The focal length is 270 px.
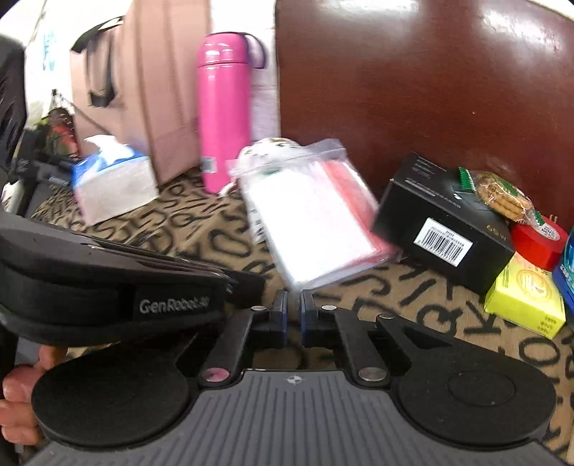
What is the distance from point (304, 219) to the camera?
187 millimetres

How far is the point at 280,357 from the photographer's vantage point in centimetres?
13.3

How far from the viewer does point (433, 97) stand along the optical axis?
0.20m

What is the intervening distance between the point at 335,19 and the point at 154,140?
24.2cm

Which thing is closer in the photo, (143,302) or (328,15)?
(143,302)

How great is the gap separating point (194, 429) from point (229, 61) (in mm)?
309

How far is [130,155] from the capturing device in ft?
0.84

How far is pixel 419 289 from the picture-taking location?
16.7 centimetres

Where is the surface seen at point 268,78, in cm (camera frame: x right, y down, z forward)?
(-3.0, -17.9, 27.3)

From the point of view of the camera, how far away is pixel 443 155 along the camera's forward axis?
217 millimetres

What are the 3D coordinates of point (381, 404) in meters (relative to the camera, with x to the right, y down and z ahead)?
(0.018, 0.036, 0.046)

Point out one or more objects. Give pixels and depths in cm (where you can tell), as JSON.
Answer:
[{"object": "red tape roll", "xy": [538, 244]}, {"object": "pink paper bag", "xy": [161, 90], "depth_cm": 25.9}, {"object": "yellow box", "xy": [524, 294]}, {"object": "tissue pack", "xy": [111, 179], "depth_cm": 24.6}, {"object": "biscuit packet", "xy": [502, 194], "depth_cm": 15.8}, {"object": "black carton", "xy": [445, 222], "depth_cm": 15.1}]

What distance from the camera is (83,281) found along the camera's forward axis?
0.133 feet

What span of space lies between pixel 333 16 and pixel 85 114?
1.445 ft

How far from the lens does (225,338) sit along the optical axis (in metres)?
0.07

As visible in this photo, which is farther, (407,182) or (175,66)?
(175,66)

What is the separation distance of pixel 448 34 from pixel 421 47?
0.099 ft

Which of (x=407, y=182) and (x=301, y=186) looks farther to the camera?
(x=301, y=186)
